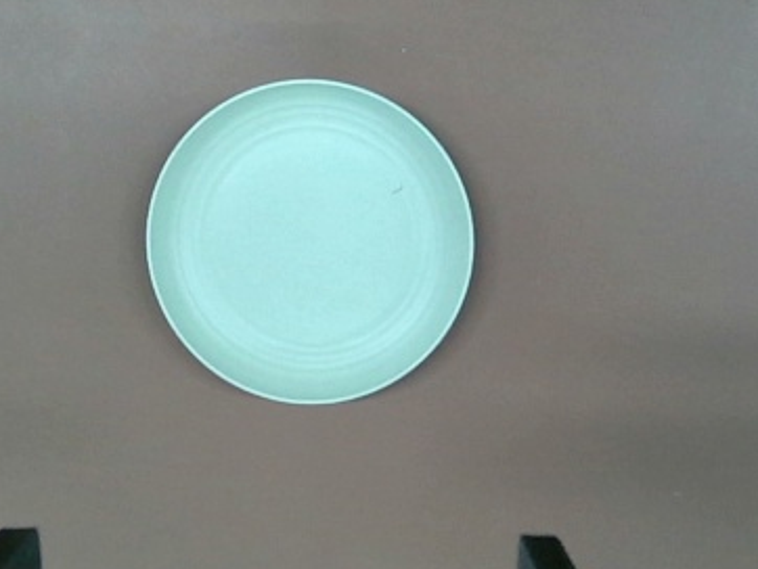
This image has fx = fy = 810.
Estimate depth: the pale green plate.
22.7 inches
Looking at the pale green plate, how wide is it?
9.0 inches
